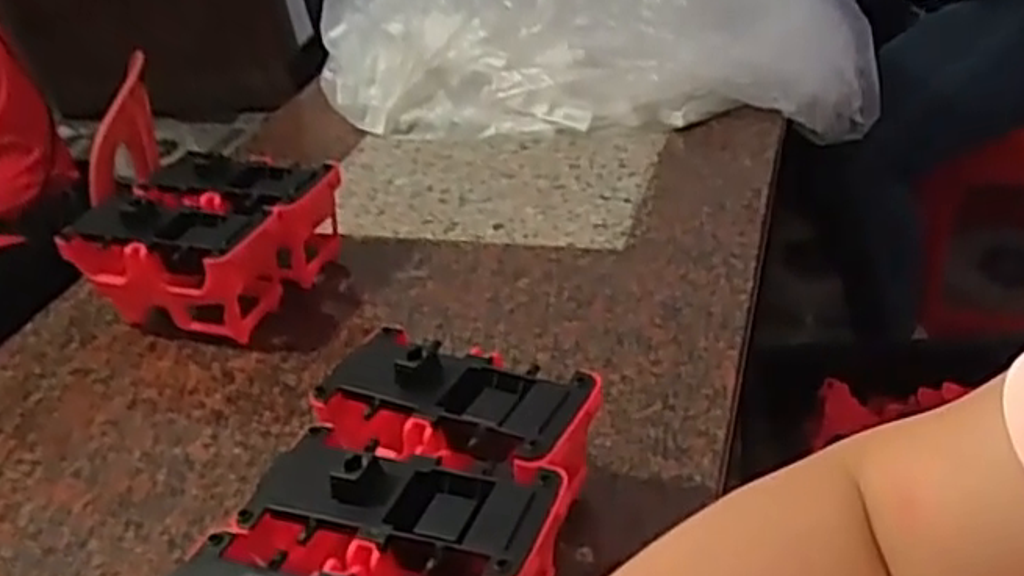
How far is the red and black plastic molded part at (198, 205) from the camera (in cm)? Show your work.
Opposite edges: (99, 125), (333, 260)
Real span ~ 21.6 cm
Span in pixels = sqrt((333 - 99)**2 + (260 - 125)**2) = 270 px
Focal length ~ 970 px
Distance = focal length * real span / span in pixels = 970 * 21.6 / 270 = 77.6 cm
